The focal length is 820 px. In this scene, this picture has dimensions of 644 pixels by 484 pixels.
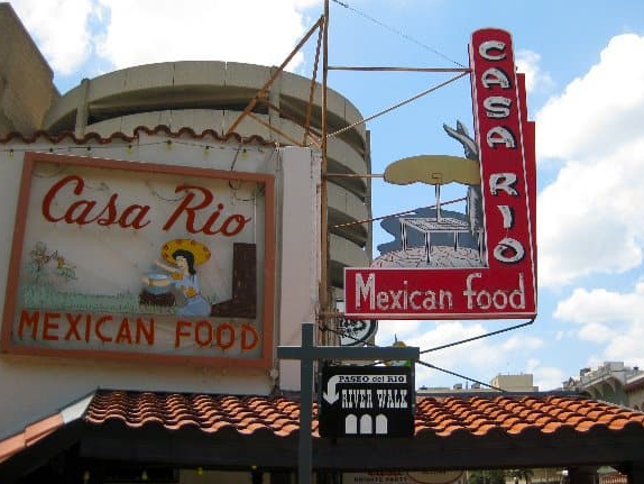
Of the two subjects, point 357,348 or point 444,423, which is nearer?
point 357,348

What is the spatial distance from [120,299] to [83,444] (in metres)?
3.33

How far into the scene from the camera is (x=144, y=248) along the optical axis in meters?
11.2

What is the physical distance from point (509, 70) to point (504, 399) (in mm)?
5106

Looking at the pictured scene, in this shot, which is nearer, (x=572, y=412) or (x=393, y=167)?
(x=572, y=412)

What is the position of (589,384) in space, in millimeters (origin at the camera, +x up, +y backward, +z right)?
(-8024, -46151, 15071)

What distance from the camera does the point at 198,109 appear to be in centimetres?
4725

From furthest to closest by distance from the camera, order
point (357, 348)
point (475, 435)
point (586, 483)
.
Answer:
point (586, 483) → point (475, 435) → point (357, 348)

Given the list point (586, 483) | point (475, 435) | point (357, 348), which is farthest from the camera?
point (586, 483)

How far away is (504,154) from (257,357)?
185 inches

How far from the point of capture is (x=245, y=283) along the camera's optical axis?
11202 mm

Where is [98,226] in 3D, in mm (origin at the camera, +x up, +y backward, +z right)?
(216, -11254, -3068)

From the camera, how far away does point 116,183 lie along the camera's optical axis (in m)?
11.5

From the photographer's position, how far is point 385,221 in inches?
485

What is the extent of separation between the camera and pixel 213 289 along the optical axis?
1118 centimetres

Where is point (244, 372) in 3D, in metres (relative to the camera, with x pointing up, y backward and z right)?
(-1.74, -11.01, -1.04)

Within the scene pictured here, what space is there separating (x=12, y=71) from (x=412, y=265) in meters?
12.9

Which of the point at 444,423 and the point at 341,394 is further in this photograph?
the point at 444,423

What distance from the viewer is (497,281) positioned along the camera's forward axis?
11.6 meters

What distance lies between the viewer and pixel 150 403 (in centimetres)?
952

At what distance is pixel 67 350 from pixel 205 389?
1837 millimetres

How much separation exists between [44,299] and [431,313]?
5224mm

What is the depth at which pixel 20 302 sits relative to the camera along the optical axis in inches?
421
